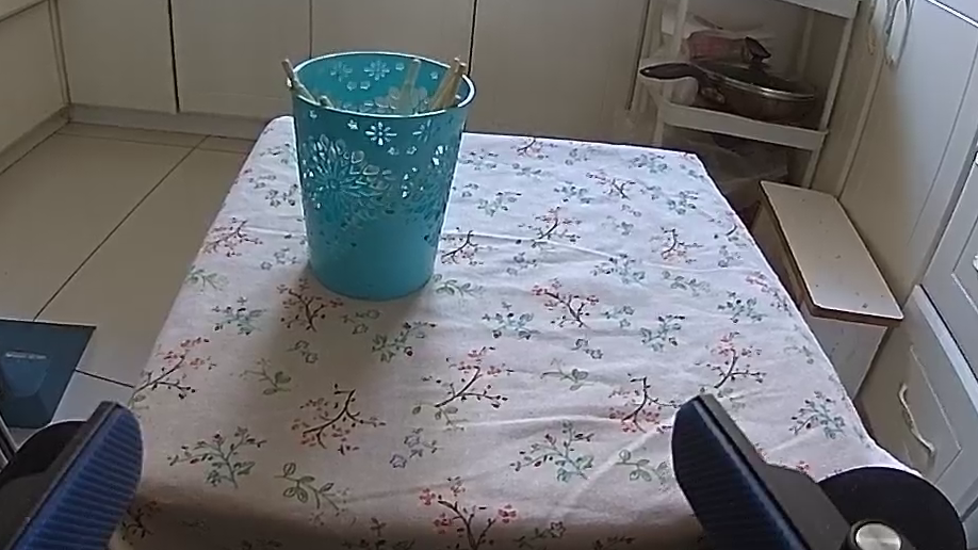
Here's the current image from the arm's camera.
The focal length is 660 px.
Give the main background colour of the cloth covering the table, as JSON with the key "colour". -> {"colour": "white"}
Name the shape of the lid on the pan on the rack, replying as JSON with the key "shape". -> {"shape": "round"}
how long is the thing, the perforated teal plastic bucket at (382, 178)
Reply in plain English. -> The estimate for the length of the perforated teal plastic bucket at (382, 178) is 19.5 cm.
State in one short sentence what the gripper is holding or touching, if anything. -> The gripper isn't holding anything.
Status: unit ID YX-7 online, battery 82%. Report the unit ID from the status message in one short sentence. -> The unit ID is YX-7.
